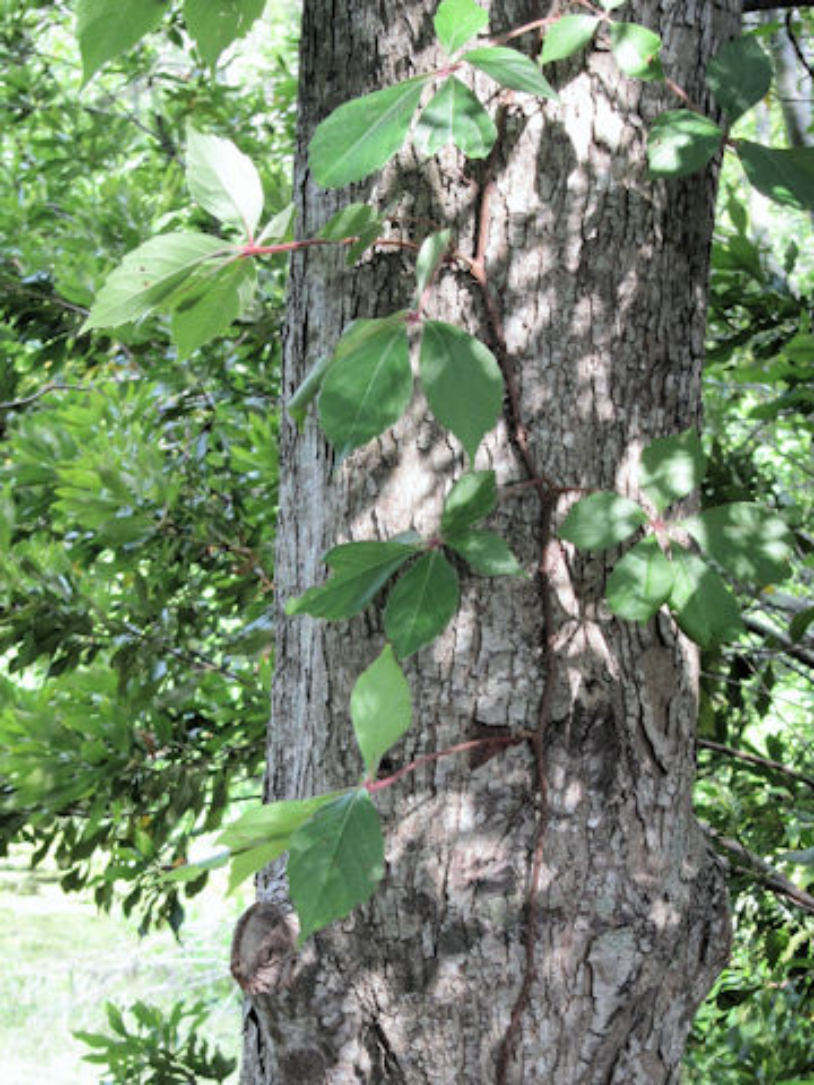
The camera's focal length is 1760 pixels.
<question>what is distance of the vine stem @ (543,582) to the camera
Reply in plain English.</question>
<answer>It's 112.5cm away.</answer>
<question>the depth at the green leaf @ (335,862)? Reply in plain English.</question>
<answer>The camera is 99.0cm from the green leaf @ (335,862).</answer>
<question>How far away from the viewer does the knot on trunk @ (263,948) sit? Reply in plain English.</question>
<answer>About 112.4cm.</answer>
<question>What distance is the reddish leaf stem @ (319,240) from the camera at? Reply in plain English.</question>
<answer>The depth is 110.5cm.</answer>
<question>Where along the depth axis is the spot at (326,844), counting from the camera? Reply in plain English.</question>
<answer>I'd say 99.6cm.</answer>
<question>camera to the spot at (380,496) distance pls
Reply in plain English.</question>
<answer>Maybe 115.0cm.</answer>
